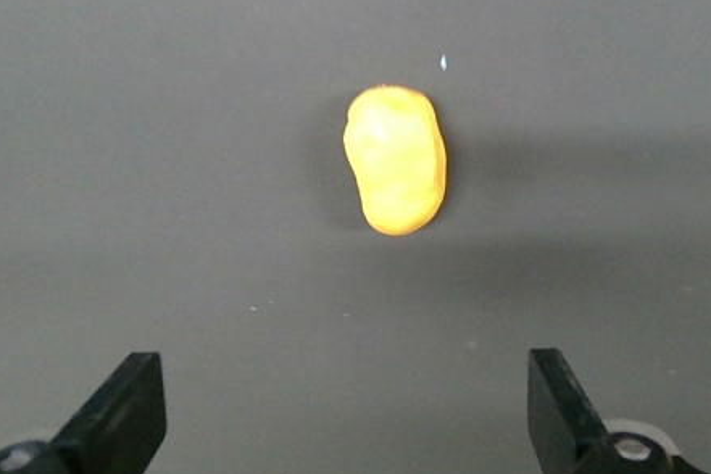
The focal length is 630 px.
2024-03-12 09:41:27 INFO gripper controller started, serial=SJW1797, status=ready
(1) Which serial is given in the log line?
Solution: SJW1797
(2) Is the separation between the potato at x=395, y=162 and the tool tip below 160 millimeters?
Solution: No.
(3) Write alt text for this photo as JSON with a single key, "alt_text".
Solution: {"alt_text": "A yellow, rounded lump on a grey surface, seen between two black gripper fingers"}
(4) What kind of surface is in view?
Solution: It is a plain, dark grey surface with a few tiny specks.
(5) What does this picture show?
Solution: A smooth, rounded yellow lump lies on a plain grey surface, with two black gripper fingers at the bottom corners of the view.
